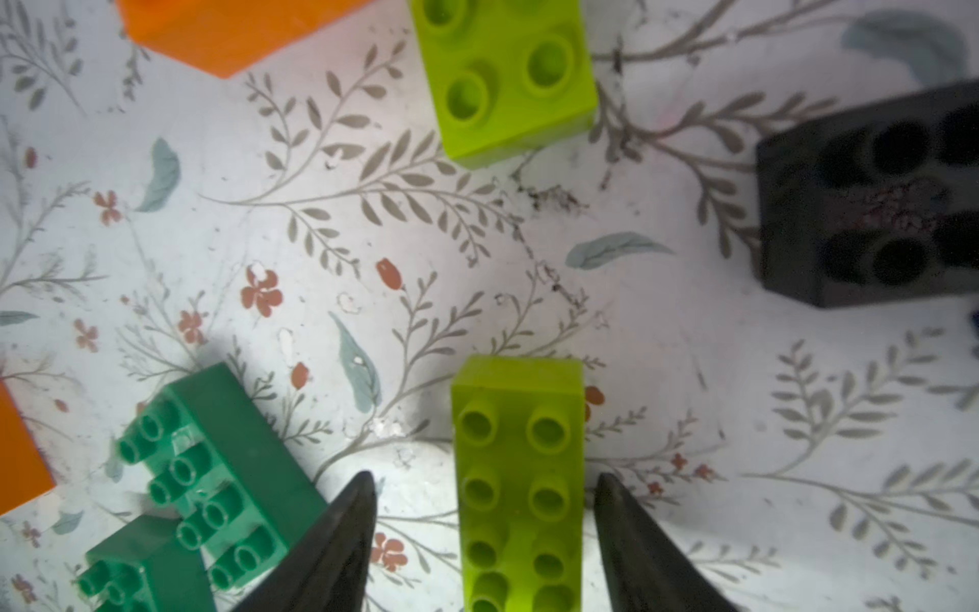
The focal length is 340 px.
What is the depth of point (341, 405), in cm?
11.6
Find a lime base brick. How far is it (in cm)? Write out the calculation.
Location: (518, 400)
Opposite edges: (457, 483), (583, 483)
Size in the image = 583 - 457 = 126 px
Real size: about 3.0 cm
Distance from the camera = focal length * real size / size in the image = 340 * 3.0 / 126 = 8.1 cm
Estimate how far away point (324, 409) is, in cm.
11.9
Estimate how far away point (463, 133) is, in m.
0.07
